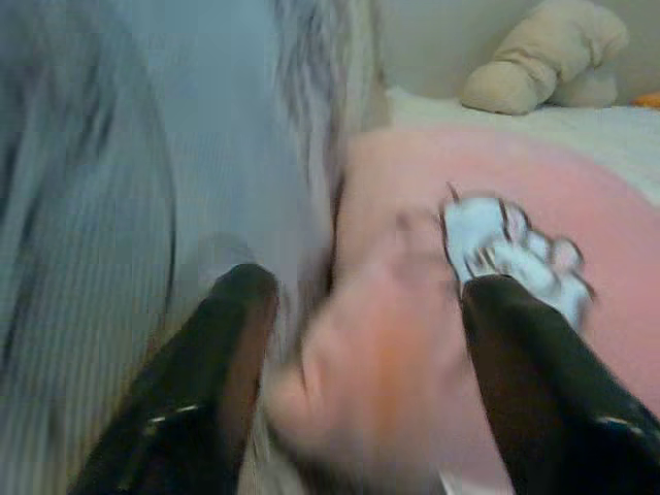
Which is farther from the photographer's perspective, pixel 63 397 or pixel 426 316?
pixel 426 316

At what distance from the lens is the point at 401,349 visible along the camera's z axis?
166mm

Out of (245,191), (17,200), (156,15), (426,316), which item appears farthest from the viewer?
(426,316)

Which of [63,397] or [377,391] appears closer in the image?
[63,397]

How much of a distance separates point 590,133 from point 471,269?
2.984ft

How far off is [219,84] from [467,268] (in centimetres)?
13.2

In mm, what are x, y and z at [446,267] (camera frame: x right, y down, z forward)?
(52, 8, 194)

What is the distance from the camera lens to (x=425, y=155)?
29.3cm

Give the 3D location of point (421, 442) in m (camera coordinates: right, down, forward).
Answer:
(0.032, 0.069, 0.151)

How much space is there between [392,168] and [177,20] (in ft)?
0.664

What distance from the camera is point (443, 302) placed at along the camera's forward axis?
179 millimetres

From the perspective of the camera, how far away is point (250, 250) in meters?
0.138

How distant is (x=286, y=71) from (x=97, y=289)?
5.20 inches

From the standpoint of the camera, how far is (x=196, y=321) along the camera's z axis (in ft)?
0.255

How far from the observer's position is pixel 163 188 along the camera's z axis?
0.094 metres

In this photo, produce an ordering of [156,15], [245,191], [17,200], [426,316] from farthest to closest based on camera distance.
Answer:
1. [426,316]
2. [245,191]
3. [156,15]
4. [17,200]

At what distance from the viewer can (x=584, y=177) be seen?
0.898 ft

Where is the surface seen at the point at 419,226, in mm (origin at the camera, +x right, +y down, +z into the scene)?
(45, -12, 220)

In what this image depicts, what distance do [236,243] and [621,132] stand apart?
3.557 feet

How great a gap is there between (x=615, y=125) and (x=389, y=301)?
1.086 metres

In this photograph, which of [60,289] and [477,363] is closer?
[60,289]

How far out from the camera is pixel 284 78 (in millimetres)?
176

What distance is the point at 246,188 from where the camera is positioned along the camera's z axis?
0.443ft
